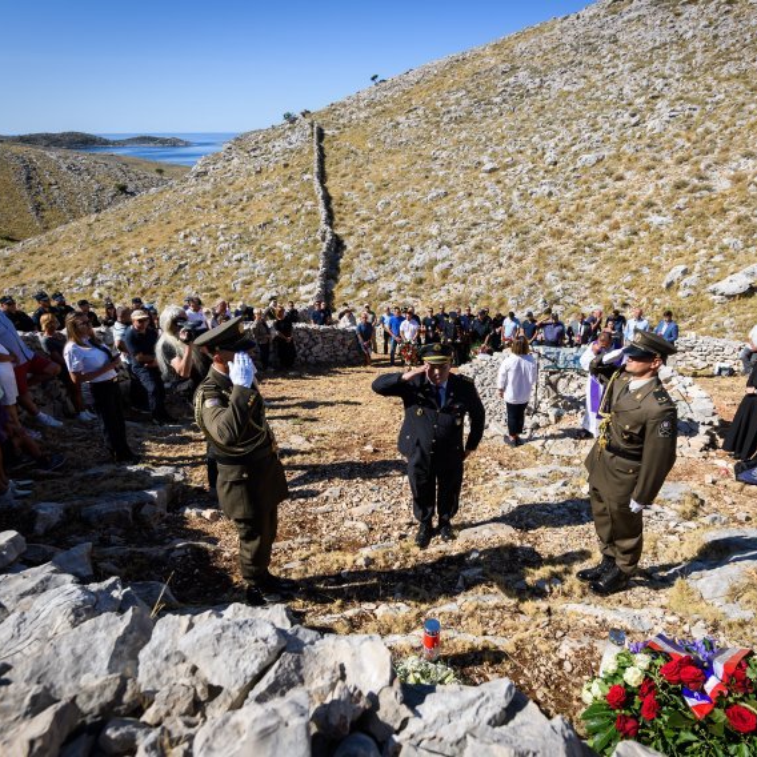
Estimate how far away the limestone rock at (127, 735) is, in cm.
224.6
